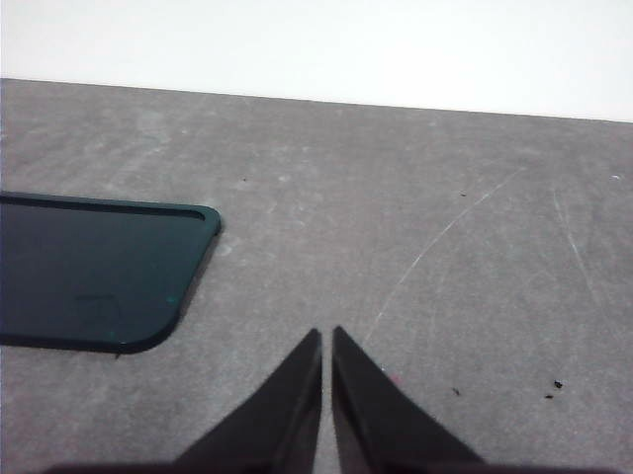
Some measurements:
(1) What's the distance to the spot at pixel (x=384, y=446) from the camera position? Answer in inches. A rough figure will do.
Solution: 3
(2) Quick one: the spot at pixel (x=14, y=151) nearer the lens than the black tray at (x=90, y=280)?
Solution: no
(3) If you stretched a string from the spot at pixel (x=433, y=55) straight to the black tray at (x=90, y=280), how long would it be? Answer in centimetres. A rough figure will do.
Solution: 55
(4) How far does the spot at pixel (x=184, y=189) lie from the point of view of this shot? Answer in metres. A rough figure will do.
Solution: 0.43
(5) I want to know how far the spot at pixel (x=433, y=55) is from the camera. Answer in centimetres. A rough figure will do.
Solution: 65
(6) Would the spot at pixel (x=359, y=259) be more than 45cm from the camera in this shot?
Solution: no
